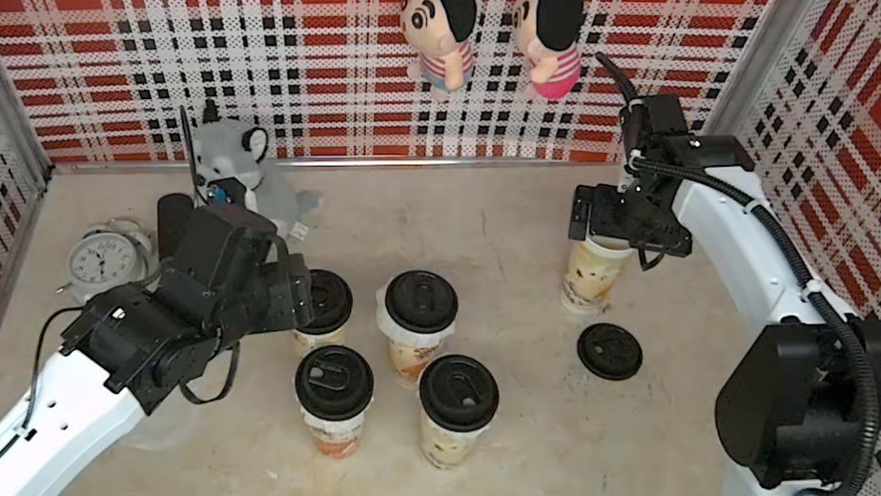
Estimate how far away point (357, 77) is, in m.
1.162
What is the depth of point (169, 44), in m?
1.096
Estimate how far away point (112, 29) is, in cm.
106.4
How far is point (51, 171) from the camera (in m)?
1.269
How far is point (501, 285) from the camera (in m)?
1.080
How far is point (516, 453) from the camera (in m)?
0.926
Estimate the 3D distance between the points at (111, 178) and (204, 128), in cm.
33.9
